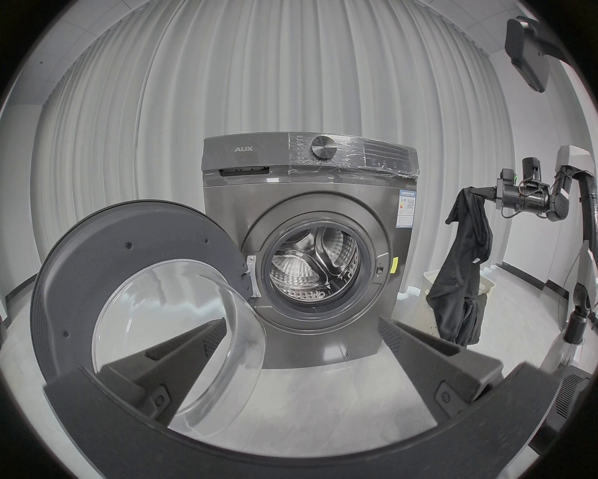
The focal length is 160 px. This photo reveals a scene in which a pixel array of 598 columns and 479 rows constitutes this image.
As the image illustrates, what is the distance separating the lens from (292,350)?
53.8 cm

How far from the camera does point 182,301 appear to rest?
207 mm

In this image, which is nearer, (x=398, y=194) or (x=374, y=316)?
(x=398, y=194)

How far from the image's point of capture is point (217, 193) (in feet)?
1.201

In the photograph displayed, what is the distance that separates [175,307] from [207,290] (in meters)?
0.062

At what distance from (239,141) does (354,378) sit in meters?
0.918

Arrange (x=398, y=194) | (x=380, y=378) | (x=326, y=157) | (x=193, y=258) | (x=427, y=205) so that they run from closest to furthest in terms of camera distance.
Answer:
(x=193, y=258) → (x=326, y=157) → (x=398, y=194) → (x=380, y=378) → (x=427, y=205)

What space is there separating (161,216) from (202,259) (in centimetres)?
10.4

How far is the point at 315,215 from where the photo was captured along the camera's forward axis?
1.362 ft

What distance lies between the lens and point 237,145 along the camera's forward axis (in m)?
0.338

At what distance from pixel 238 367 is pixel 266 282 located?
0.235 meters

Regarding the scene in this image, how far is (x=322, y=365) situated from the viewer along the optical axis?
586 mm

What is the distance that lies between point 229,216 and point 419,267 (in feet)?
4.146

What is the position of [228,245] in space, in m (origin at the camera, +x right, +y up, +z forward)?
(-0.146, -0.014, 0.318)

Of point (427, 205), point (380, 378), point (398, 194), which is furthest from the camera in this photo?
point (427, 205)

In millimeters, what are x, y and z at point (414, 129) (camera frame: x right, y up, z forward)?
(709, 671, 740)

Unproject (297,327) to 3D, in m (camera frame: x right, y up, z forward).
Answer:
(-0.003, -0.305, 0.511)

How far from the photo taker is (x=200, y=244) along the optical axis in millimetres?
249

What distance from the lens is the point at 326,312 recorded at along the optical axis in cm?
50.1

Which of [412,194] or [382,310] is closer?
[412,194]

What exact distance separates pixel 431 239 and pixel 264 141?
1.207 metres

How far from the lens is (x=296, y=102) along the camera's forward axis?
0.726 m
